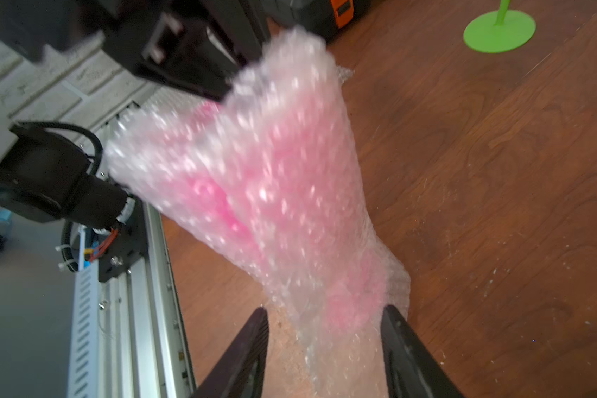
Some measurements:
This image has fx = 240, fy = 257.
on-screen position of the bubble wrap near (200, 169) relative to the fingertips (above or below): above
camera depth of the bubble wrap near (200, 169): 3.0 inches
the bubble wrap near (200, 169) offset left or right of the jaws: 1.6 inches left
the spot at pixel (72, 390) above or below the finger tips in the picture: below
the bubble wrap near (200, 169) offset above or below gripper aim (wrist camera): 2.3 inches up
